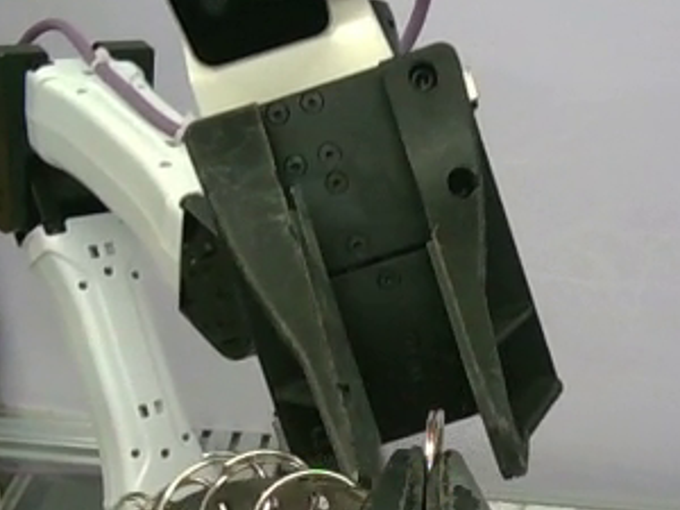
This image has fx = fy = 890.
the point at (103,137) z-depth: 47.2 cm.
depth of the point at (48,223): 55.7 cm.
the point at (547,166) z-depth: 78.8 cm.
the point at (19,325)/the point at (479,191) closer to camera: The point at (479,191).
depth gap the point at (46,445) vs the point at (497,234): 62.7 cm.
